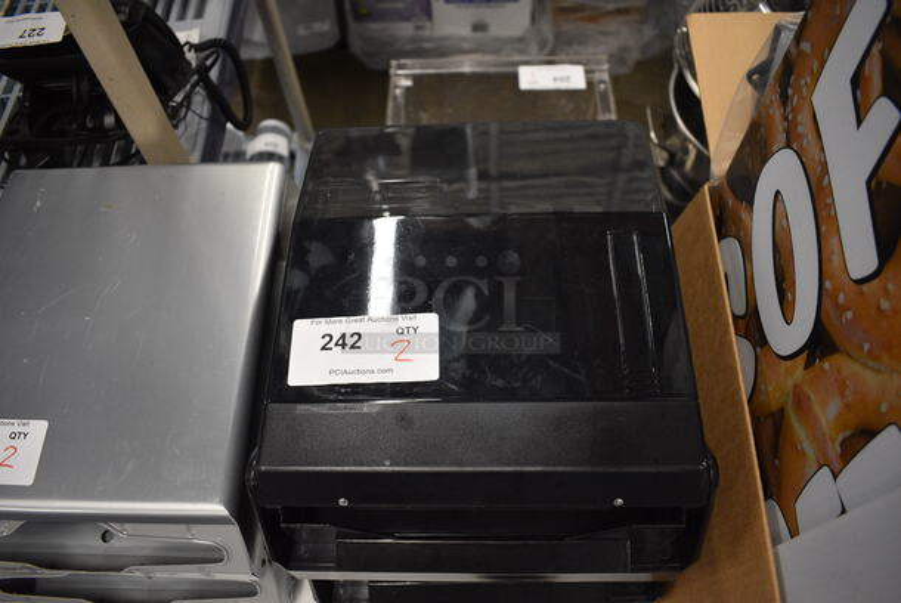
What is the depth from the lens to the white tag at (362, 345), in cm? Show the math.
Edges: (289, 353), (440, 347)
True size across the view: about 10.3 cm
Size in pixels = sqrt((440 - 289)^2 + (353 - 347)^2) = 151 px
Focal length: about 680 px
Distance from the camera = focal length * true size / size in pixels = 680 * 10.3 / 151 = 46.4 cm
